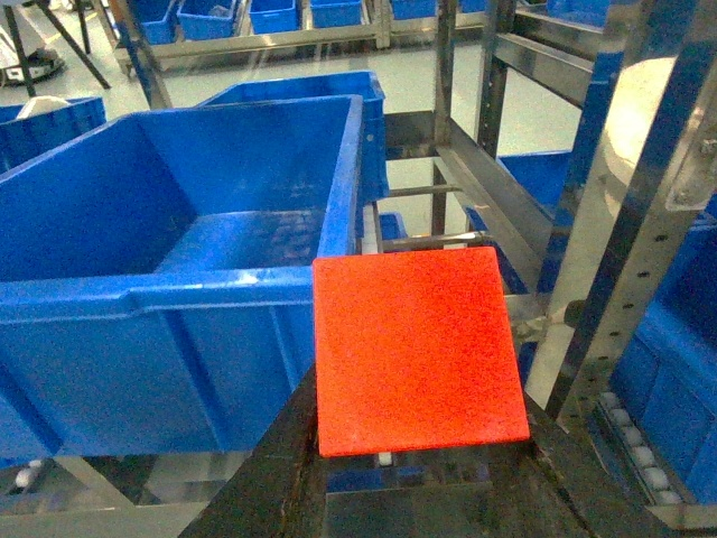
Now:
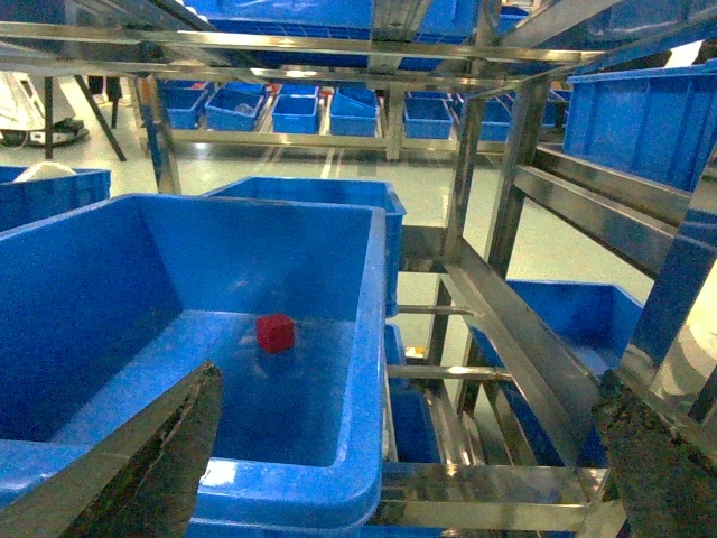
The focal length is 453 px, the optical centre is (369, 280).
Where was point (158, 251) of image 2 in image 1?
[164, 164]
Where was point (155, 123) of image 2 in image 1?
[133, 41]
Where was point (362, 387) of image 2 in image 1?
[335, 222]
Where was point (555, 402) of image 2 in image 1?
[527, 250]
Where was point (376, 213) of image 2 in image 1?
[354, 100]
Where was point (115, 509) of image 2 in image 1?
on the gripper
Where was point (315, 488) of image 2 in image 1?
[301, 275]
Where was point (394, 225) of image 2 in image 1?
[376, 111]
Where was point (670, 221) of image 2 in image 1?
hidden
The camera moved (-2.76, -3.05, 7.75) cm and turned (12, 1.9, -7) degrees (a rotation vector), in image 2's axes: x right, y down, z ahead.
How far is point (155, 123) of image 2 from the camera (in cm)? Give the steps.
Match in image 1: (133, 41)
Lens distortion: small
Corrected for the turn = (133, 41) rotated by (-12, -1.9, 7) degrees = (159, 124)
Parallax in x = 159 - 155 = 4 px, too small to triangulate
Depth ~ 93.3 cm
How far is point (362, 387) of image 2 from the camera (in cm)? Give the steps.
Match in image 1: (335, 222)
Lens distortion: small
Corrected for the turn = (335, 222) rotated by (-12, -1.9, 7) degrees = (322, 312)
Parallax in y = 312 - 387 = -75 px
Pixels from centre = 312 - 280 = 32 px
Depth = (focal length * move down - pixels from centre * move ahead) / parallax = (453 * (-3.05) - 32 * 7.75) / (-75) = (-1381.65 - 248) / (-75) = -1629.65 / (-75) = 21.7 cm
